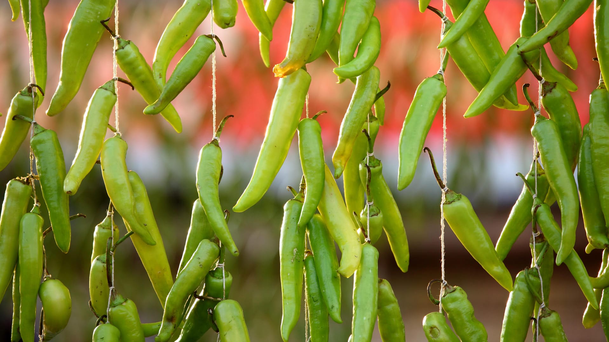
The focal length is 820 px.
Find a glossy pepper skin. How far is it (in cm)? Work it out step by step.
Pixel: (559, 180)
Edges: (539, 114), (572, 249)
Size in pixels = √((572 - 539)² + (249 - 114)²) = 139 px
Real size ≈ 10.8 cm
Distance = focal length × real size / size in pixels = 820 × 10.8 / 139 = 63.7 cm
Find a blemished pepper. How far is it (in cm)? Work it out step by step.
Pixel: (276, 137)
Edges: (240, 212), (302, 69)
Size in pixels = √((302 - 240)² + (212 - 69)²) = 156 px
Real size ≈ 11.9 cm
Distance = focal length × real size / size in pixels = 820 × 11.9 / 156 = 62.6 cm
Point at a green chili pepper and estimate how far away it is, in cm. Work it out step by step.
Pixel: (291, 263)
Edges: (286, 341), (301, 182)
Size in pixels = √((301 - 286)² + (341 - 182)²) = 160 px
Real size ≈ 12.4 cm
Distance = focal length × real size / size in pixels = 820 × 12.4 / 160 = 63.5 cm
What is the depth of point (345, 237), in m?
0.626
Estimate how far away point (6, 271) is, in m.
0.665
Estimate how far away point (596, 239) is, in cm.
66.5
